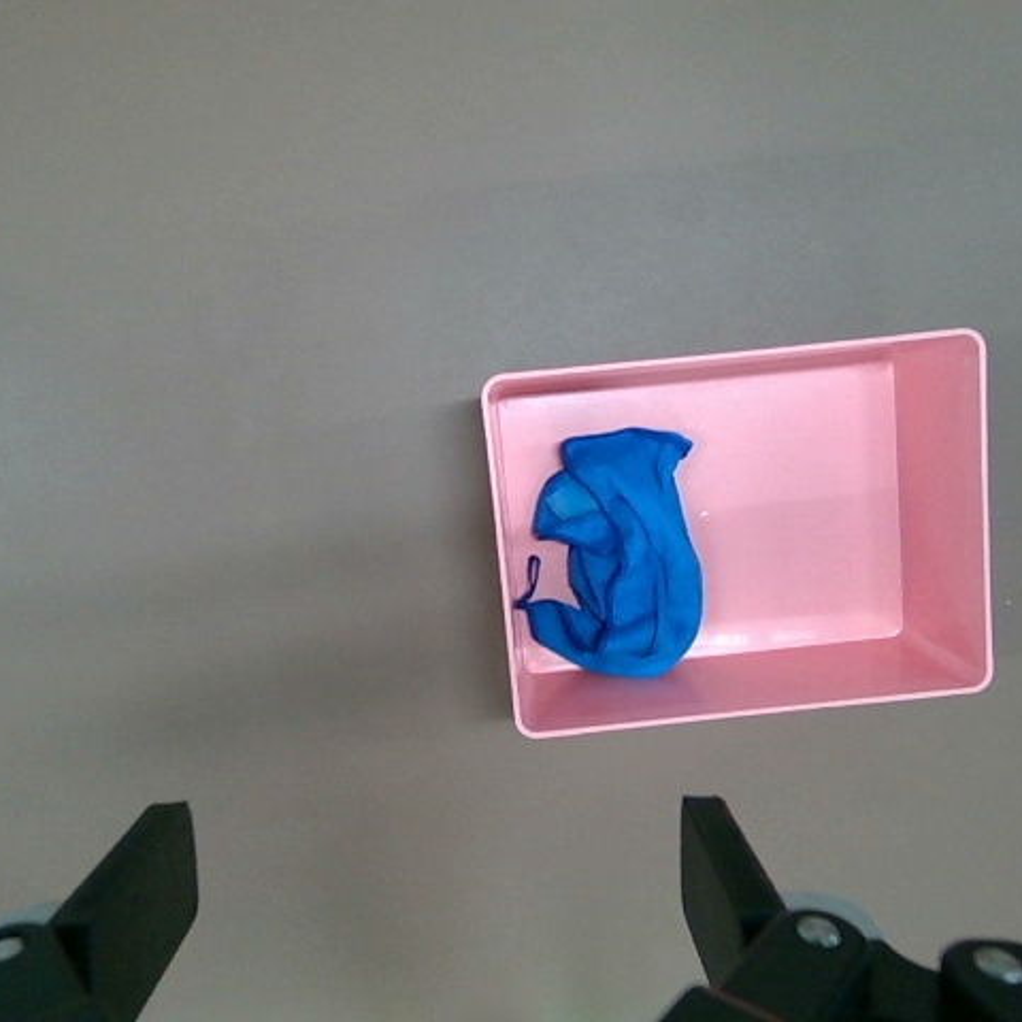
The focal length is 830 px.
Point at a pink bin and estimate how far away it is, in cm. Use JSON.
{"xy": [831, 480], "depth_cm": 63.1}
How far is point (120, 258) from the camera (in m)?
0.61
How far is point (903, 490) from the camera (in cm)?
62.5
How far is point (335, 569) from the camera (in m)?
0.64
